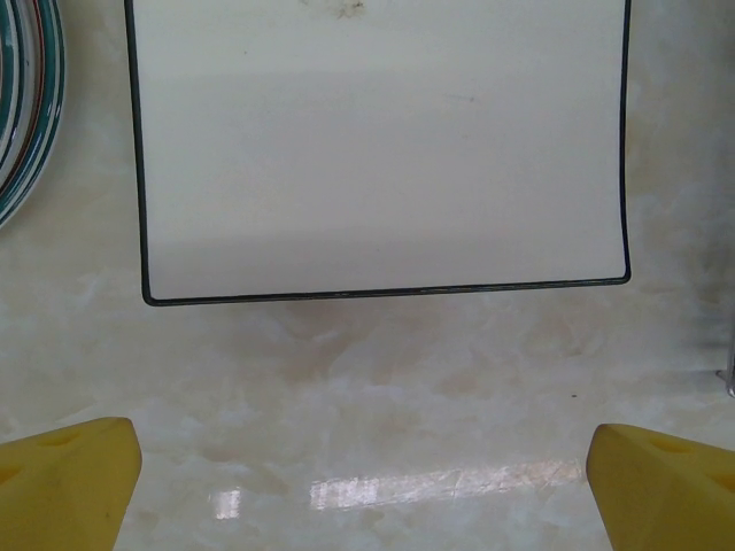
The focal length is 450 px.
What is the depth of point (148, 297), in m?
0.190
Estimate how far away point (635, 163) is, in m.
0.240
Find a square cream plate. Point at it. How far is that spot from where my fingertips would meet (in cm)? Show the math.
Where the fingertips would meet: at (363, 444), depth ≈ 9.4 cm
Square cream plate: at (335, 148), depth ≈ 19.5 cm
Ahead = object depth − fingertip depth = 19.5 − 9.4 = 10.1 cm
Right of the fingertips ≈ -1.1 cm
Down from the fingertips ≈ -9.1 cm
Straight-line distance = √(ahead² + right² + down²) = √(10.1² + (-1.1)² + (-9.1)²) = 13.6 cm
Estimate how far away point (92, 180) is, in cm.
21.1
